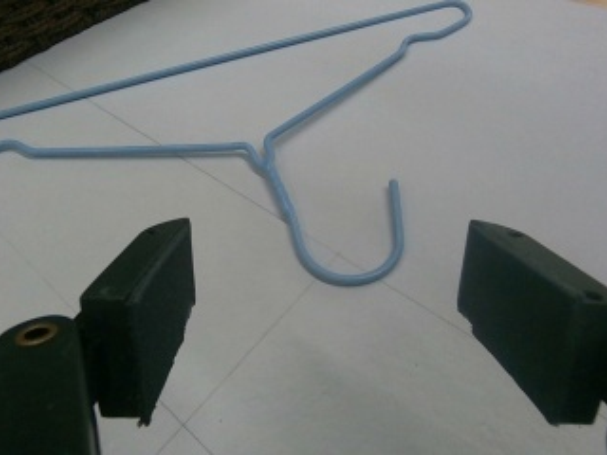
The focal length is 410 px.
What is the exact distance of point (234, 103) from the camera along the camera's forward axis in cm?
25.6

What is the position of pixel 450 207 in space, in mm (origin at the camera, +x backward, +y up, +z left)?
(-200, 10, -70)

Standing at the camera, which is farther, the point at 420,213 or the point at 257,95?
the point at 257,95

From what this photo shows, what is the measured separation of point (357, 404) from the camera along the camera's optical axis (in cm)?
14.6

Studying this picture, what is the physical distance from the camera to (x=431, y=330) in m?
0.162

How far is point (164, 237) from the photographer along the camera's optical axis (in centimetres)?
9.0

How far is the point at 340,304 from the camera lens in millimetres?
170

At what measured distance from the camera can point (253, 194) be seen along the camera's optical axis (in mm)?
209

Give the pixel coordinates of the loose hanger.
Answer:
[173,146]

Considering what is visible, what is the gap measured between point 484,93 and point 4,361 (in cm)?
26.9

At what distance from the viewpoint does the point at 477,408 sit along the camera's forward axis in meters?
0.145

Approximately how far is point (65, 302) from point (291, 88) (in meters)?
0.179

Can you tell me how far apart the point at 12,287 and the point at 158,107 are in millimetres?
135

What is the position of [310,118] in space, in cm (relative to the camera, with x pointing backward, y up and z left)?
(-24.4, 6.4, -0.4)

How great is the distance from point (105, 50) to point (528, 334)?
13.04 inches

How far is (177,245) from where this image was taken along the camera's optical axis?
0.294 feet

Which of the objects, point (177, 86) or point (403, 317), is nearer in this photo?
point (403, 317)

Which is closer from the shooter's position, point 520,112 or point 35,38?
point 520,112
